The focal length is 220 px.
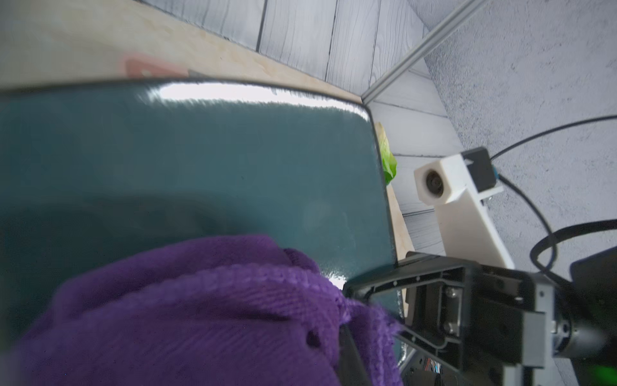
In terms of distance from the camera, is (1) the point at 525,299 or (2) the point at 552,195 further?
(2) the point at 552,195

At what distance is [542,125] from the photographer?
505 millimetres

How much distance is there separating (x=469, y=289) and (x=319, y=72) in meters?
0.623

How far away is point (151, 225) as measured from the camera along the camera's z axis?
8.0 cm

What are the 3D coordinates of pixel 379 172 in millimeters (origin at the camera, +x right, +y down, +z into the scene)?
(42, -18, 139)

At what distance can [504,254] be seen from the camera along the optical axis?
14.5cm

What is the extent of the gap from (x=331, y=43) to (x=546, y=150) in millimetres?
567

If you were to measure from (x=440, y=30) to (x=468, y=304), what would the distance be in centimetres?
72.2

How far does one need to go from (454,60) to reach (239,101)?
74.5cm

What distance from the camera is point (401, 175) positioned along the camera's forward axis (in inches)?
29.12

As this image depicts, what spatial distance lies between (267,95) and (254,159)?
29 millimetres

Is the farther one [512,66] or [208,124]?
[512,66]

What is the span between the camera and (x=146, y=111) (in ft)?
0.262

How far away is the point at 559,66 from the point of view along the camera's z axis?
1.563 ft

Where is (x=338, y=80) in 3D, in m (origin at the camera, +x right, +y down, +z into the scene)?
(0.073, -0.351, 0.661)

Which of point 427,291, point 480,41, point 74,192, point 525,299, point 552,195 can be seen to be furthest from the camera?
point 480,41

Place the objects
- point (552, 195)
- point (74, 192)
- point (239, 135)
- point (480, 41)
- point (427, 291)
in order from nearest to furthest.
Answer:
point (74, 192) → point (239, 135) → point (427, 291) → point (552, 195) → point (480, 41)

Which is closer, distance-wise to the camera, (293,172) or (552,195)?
(293,172)

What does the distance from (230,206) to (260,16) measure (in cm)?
48.3

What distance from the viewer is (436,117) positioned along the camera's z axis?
650mm

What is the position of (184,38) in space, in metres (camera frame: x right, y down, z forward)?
(-0.224, -0.263, 0.370)

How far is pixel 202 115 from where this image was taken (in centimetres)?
8.9

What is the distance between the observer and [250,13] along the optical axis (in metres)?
0.414
